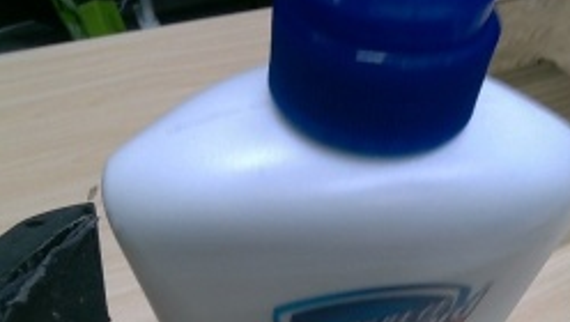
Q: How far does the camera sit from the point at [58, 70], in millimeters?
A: About 472 mm.
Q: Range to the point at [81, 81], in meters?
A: About 0.458 m.
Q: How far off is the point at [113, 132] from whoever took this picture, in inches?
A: About 16.0 in.
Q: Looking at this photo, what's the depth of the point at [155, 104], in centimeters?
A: About 43.6 cm.
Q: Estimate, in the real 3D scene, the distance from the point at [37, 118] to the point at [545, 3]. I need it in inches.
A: About 17.8 in.
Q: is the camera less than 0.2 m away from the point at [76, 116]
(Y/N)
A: N.
